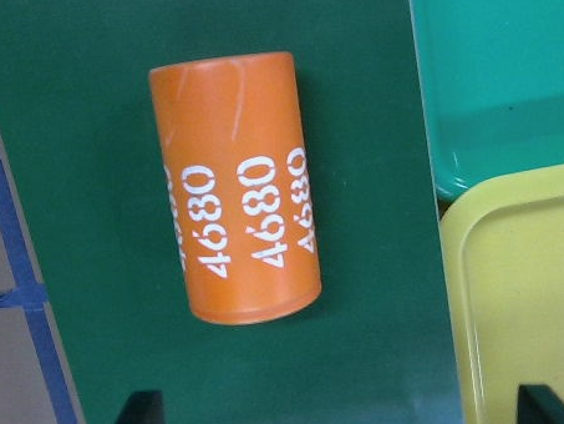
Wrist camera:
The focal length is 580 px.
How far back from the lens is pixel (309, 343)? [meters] I'd say 0.227 m.
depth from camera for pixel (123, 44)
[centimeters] About 19.8 cm.
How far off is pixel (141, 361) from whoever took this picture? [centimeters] I'd estimate 22.7 cm.
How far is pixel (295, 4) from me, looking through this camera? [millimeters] Looks like 196 mm.
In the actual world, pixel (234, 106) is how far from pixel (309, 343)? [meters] 0.106 m or so.
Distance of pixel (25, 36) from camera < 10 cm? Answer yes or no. No.
